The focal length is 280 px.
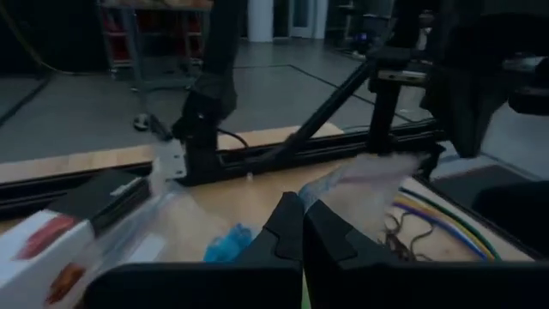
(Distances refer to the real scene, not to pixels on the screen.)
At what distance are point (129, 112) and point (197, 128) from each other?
2.732 metres

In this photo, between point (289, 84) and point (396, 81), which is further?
point (289, 84)

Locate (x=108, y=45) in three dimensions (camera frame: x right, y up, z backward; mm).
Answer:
(-2184, 1443, -3575)

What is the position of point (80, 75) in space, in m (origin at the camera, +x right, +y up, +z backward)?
(-2.772, 1.144, -3.882)

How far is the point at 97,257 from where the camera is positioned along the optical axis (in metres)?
0.273

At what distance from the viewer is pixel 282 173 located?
0.511m

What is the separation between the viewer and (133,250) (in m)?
0.256

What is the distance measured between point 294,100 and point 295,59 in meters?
2.139

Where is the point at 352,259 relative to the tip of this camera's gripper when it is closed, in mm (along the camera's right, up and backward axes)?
(6, -3, 50)

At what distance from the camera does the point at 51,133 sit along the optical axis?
2.286 meters

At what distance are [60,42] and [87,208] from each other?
170.87 inches

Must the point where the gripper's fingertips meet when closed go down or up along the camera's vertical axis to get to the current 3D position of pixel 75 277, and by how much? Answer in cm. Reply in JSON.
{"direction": "down", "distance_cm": 10.1}

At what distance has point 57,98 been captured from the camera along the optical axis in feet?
10.068

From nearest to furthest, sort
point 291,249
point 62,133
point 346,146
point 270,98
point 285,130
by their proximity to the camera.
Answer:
point 291,249 → point 346,146 → point 285,130 → point 62,133 → point 270,98

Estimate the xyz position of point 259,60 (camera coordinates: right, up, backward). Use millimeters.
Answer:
(-300, 1697, -4883)

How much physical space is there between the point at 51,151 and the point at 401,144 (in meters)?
2.399

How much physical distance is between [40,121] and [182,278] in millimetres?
3288

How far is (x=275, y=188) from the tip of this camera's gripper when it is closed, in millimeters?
360

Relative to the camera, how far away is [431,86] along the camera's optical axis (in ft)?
0.891

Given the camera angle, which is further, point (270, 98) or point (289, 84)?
point (289, 84)

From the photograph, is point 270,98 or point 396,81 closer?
point 396,81

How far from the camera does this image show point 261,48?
18.432 feet

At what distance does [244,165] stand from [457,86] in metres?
0.337

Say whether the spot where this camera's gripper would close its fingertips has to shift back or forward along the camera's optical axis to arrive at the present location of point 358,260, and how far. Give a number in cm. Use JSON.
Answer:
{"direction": "back", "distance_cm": 5.1}

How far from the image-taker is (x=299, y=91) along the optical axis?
3528mm

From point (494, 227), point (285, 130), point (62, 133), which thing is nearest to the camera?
point (494, 227)

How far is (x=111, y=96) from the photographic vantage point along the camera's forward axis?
3204 millimetres
